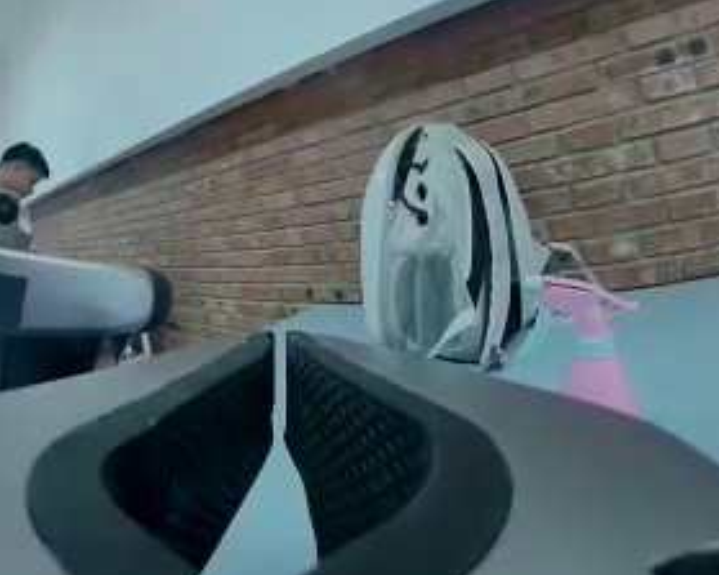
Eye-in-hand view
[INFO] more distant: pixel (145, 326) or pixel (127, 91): pixel (127, 91)
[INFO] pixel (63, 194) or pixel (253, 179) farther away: pixel (63, 194)
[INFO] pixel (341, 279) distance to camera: 115.9 cm
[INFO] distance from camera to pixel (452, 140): 63.1 cm
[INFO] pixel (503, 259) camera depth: 64.5 cm
